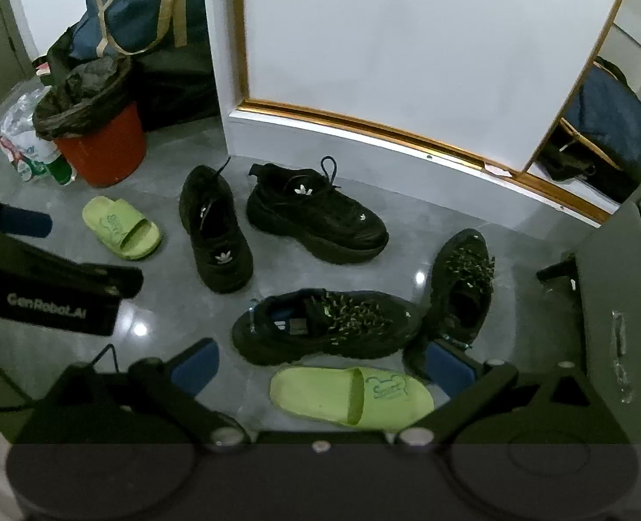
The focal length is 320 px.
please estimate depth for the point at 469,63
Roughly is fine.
40 centimeters
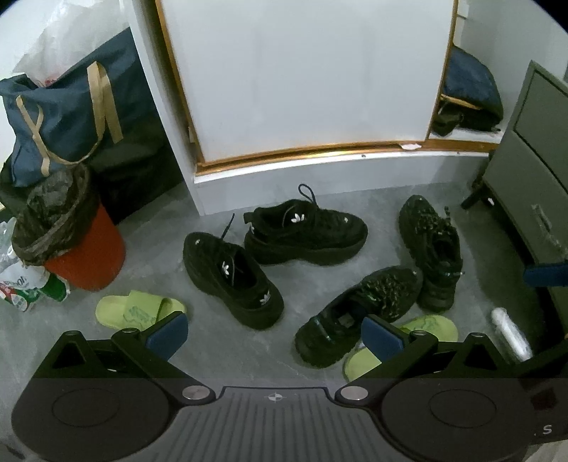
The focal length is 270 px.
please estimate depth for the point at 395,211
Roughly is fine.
63 centimeters
